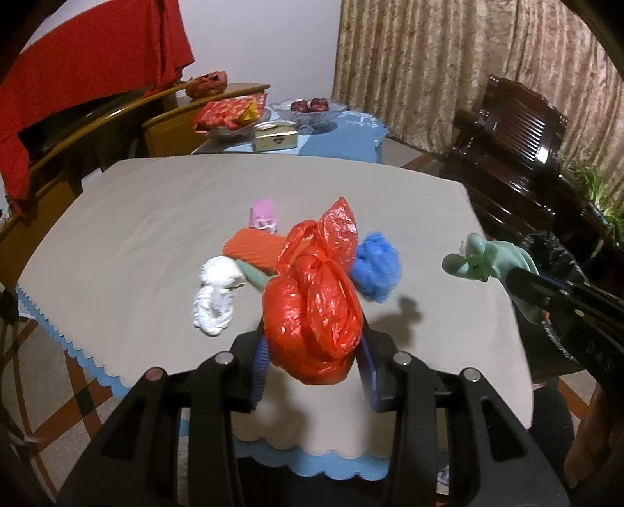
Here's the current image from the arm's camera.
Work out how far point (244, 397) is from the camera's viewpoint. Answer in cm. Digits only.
6.1

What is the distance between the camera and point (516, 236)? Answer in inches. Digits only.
41.4

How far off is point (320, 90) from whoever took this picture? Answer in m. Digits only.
2.106

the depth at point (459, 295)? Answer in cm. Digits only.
32.7

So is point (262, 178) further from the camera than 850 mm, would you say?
No.

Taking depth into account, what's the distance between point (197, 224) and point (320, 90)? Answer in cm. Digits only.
241.2

